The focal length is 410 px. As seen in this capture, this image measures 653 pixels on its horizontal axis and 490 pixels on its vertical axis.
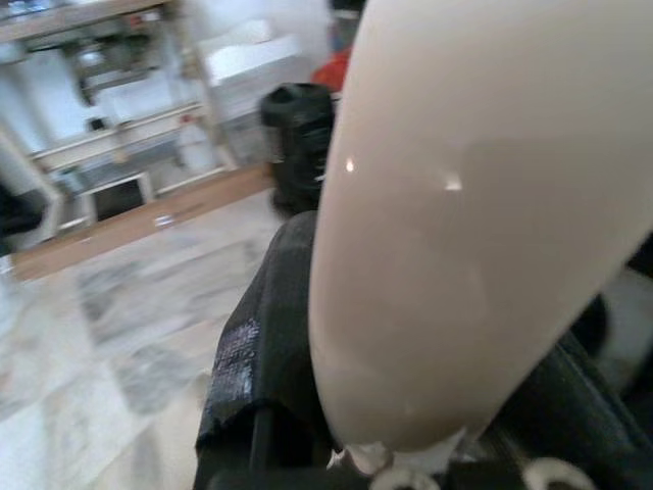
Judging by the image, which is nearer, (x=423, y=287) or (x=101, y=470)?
(x=423, y=287)

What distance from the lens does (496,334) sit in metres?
0.06

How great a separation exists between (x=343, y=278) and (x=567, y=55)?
0.04m

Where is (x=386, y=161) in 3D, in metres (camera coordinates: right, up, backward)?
(0.009, 0.012, -0.061)

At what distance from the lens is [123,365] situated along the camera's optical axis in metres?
1.03

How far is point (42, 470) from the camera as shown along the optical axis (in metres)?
0.87

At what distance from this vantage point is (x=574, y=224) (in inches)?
2.21

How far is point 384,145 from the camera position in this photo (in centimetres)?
6.1

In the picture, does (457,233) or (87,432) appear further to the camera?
(87,432)

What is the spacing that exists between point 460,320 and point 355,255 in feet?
0.06

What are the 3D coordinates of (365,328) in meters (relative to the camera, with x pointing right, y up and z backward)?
(0.006, -0.015, -0.068)

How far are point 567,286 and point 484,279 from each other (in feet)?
0.04

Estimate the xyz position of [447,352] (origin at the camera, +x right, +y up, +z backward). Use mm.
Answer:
(19, -18, -65)

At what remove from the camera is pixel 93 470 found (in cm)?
84.6

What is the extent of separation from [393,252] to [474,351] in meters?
0.02

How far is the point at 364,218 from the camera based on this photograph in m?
0.06

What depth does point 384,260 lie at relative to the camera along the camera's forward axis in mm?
64

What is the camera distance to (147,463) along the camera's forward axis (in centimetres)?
83.5

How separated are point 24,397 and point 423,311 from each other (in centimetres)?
126.7

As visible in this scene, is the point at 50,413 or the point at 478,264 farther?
the point at 50,413
